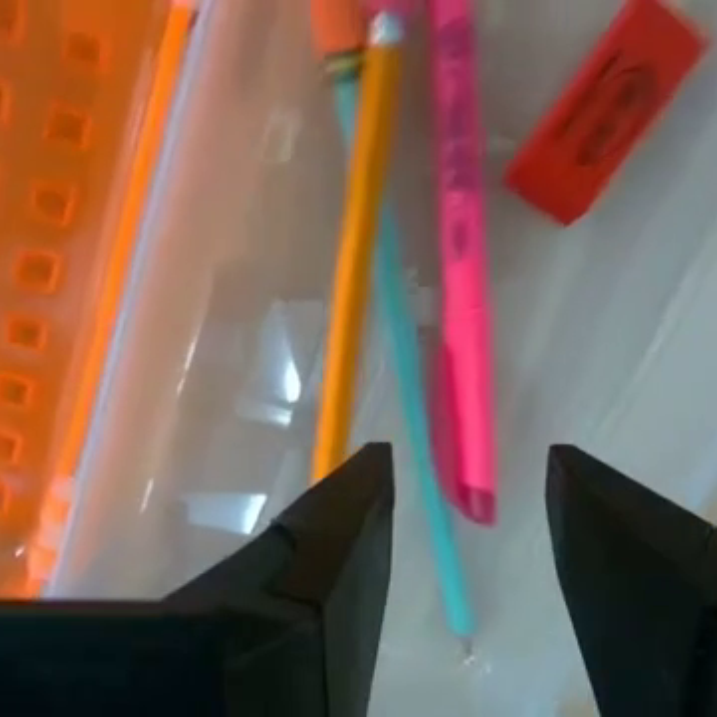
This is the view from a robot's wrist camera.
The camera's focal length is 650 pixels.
In this image, the red eraser sits on the gripper's right.
Looking down the gripper's axis, the fingertips are behind the thin green pencil at [431, 490] by 7 cm.
Lining the jaws up with the pink-red pen requires a translation of 0 cm left and 3 cm up.
The gripper's vertical error to the orange pencil at [355, 279], expressed in its own frame, is 2 cm up.
The side of the gripper that the orange pencil at [355, 279] is on is the left.
Lining the jaws up with the thin green pencil at [431, 490] requires a translation of 1 cm left and 4 cm down.
